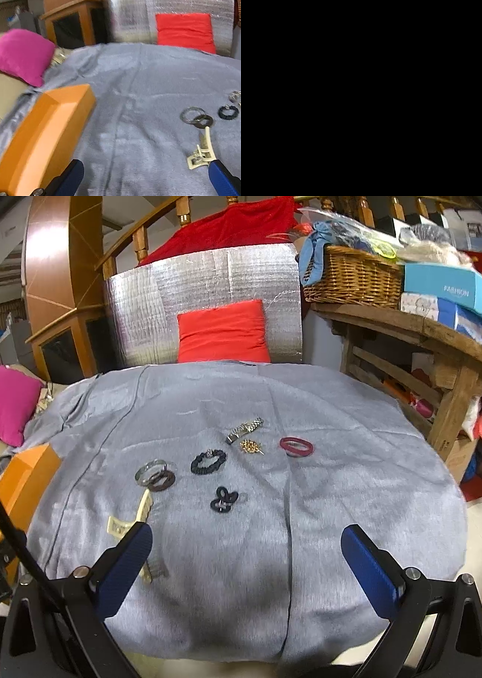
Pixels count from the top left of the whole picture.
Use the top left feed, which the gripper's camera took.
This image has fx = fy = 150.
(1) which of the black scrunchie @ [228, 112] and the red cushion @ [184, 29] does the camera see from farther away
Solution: The red cushion.
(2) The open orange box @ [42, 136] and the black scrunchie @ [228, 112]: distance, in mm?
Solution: 508 mm.
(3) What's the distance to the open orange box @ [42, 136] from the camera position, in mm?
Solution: 367 mm.
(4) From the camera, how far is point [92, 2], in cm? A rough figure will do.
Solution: 92 cm.
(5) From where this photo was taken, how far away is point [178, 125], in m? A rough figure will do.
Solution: 0.30 m.
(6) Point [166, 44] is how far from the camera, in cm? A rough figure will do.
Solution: 87 cm.
